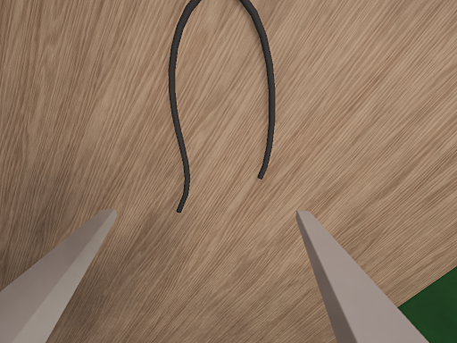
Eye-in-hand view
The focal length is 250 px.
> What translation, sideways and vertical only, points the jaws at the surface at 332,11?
Move 0.093 m right and 0.094 m up.
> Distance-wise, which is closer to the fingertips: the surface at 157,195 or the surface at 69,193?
Nearer: the surface at 157,195
